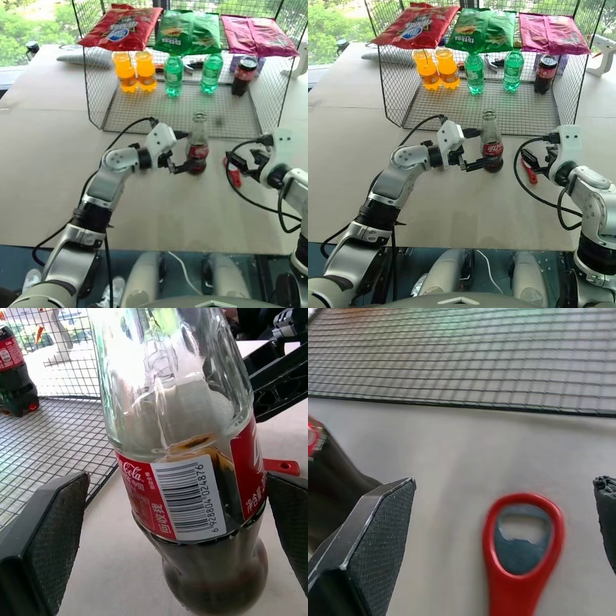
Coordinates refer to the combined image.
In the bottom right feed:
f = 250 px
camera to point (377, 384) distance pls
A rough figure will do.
The distance between the lens and point (377, 384) is 27 centimetres.
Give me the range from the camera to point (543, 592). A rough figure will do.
The distance from the camera to point (543, 592) is 13 centimetres.
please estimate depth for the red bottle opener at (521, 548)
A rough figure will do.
Relative to the camera, the red bottle opener at (521, 548) sits at a depth of 14 centimetres.
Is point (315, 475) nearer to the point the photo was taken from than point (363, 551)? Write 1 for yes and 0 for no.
0
